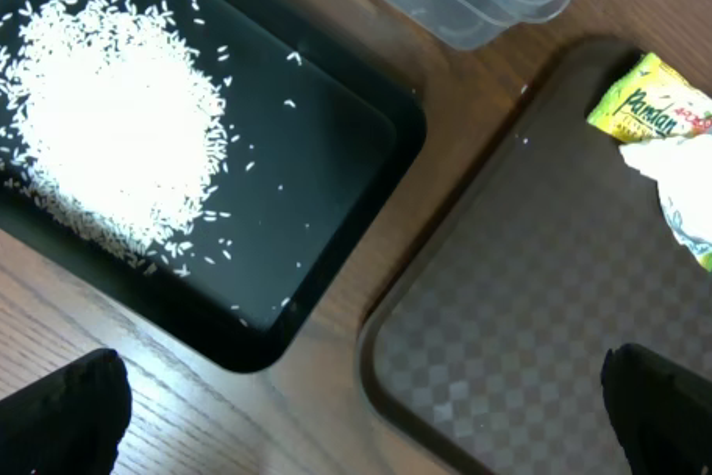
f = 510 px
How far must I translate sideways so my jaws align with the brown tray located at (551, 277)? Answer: right by 12.7 cm
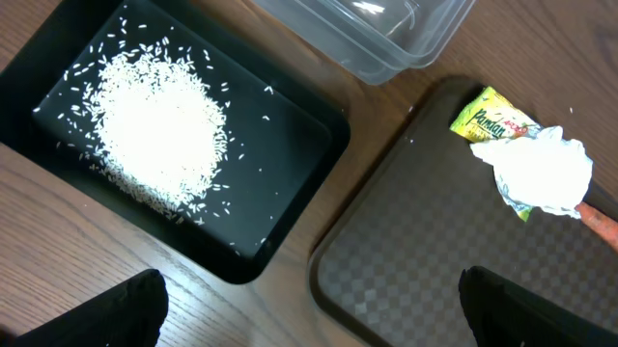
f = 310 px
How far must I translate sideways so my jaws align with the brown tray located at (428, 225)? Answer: right by 12.7 cm
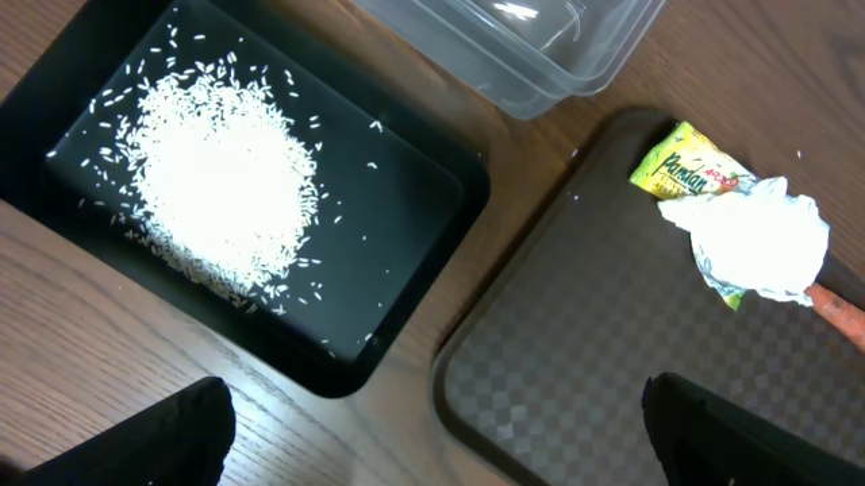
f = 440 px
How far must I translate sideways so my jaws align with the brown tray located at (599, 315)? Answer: right by 12.7 cm
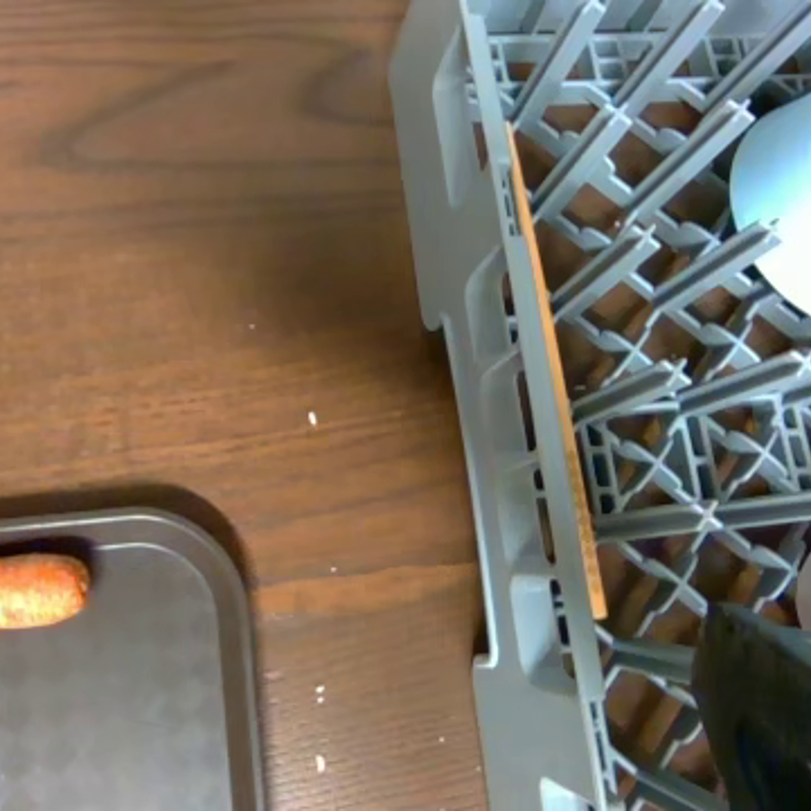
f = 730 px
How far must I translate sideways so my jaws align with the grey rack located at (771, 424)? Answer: right by 21.3 cm
